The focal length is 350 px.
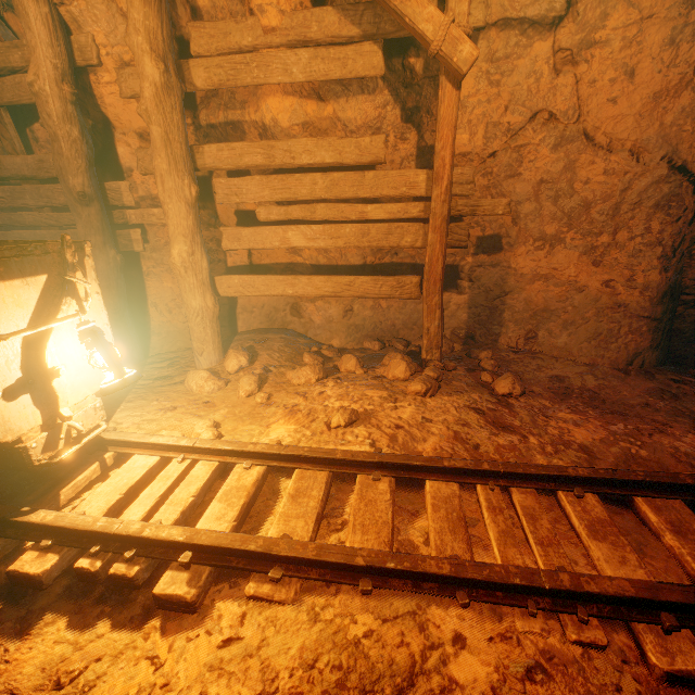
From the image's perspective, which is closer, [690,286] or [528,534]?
[528,534]

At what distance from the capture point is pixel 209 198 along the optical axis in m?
4.25

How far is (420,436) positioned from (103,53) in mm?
4729

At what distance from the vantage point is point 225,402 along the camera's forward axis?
11.2 feet

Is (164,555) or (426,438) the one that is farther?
(426,438)

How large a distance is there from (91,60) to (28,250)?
2914 millimetres

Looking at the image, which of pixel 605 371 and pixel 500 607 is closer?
pixel 500 607

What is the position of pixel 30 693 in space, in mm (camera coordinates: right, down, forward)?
(-1264, 1381, 1388)

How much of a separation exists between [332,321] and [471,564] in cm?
353

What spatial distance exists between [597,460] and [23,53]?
6.39 meters

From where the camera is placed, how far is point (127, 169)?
410 centimetres

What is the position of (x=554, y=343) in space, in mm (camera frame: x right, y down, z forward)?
(2284, -42, 3836)

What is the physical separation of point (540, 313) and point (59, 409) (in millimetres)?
4333

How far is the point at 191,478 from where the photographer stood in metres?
2.23

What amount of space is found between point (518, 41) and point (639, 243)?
2216 millimetres

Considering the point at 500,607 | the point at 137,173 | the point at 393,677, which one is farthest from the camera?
the point at 137,173

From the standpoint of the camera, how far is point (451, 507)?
77.5 inches

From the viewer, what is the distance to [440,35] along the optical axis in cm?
260

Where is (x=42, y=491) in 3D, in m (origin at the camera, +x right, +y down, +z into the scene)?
(-1.87, 0.89, 2.14)

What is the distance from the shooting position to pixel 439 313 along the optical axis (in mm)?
3545

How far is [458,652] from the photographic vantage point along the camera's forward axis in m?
1.32

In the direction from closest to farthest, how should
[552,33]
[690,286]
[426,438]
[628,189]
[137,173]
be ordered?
[426,438], [552,33], [628,189], [690,286], [137,173]

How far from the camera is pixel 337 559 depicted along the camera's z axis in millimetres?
1585
